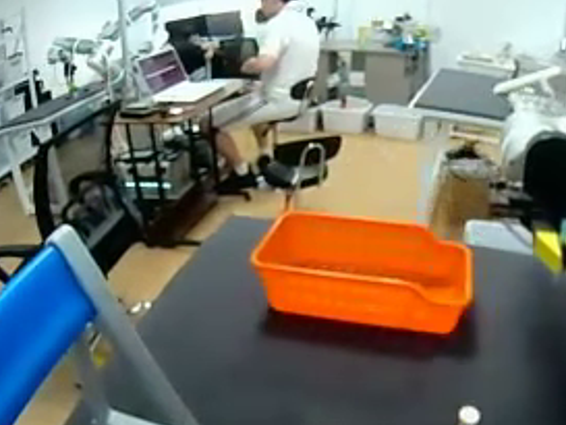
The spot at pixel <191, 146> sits 2.80 m from the camera.
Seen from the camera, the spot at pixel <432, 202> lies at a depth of 2.26 m.
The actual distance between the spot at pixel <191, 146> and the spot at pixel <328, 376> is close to 2.47 m.
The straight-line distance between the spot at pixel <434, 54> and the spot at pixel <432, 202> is 3.11 m.
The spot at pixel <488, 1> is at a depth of 4.21 m.
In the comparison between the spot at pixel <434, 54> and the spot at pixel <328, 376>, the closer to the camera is the spot at pixel <328, 376>.
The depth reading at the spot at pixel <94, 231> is 1.41 m.
